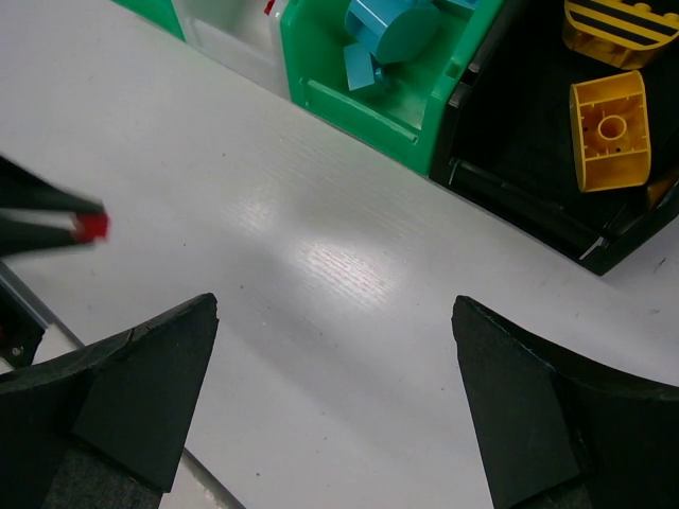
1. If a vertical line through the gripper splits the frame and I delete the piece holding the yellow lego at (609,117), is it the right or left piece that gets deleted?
right
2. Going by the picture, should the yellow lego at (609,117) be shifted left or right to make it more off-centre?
right
